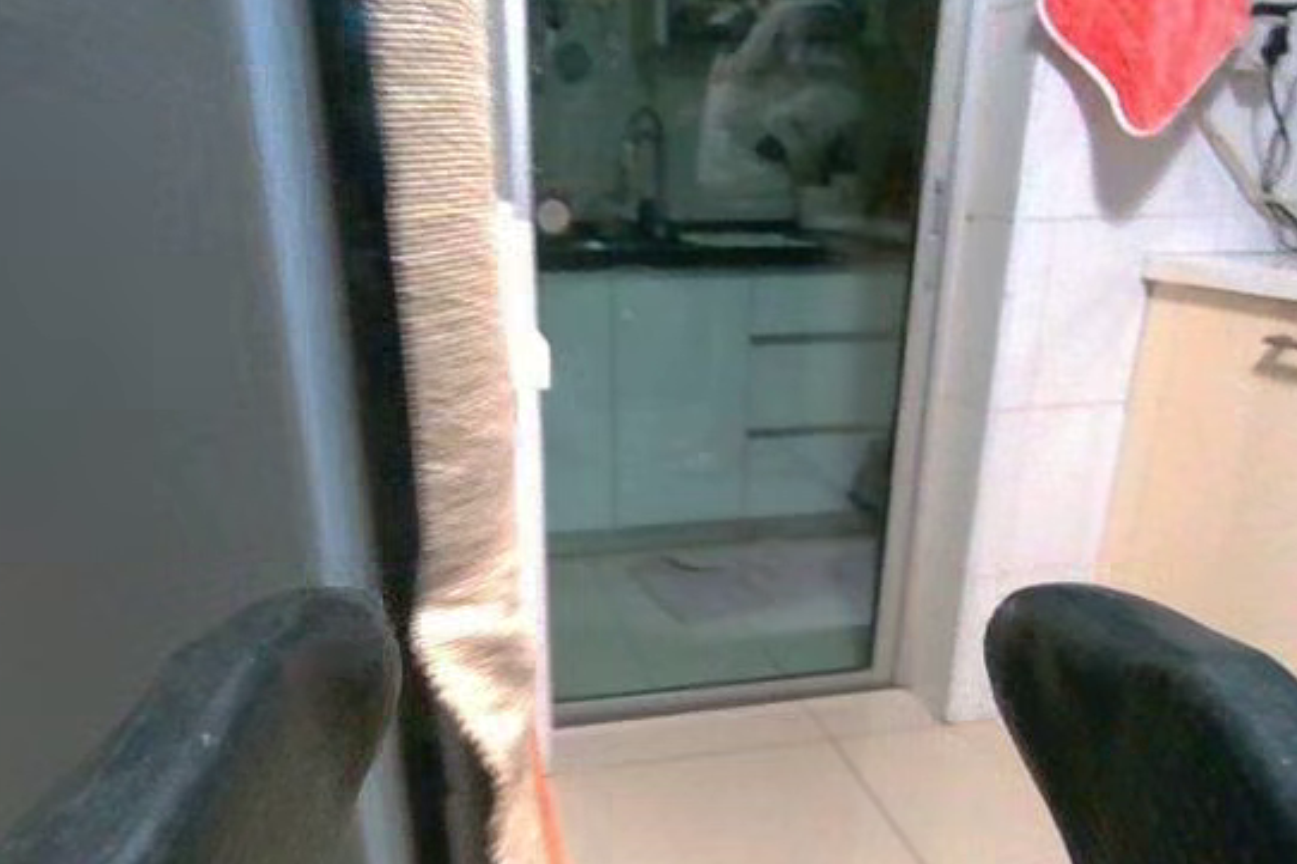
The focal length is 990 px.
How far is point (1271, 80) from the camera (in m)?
1.233
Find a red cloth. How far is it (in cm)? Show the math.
Pixel: (1140, 25)
Edge pixels: (1054, 44), (1245, 44)
Span in pixels = 1245 − 1054 = 191 px
Physical span ≈ 23.0 cm
Distance = focal length × physical span / span in pixels = 990 × 23.0 / 191 = 119.2 cm
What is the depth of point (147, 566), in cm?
21.3
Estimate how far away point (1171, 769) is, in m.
0.071
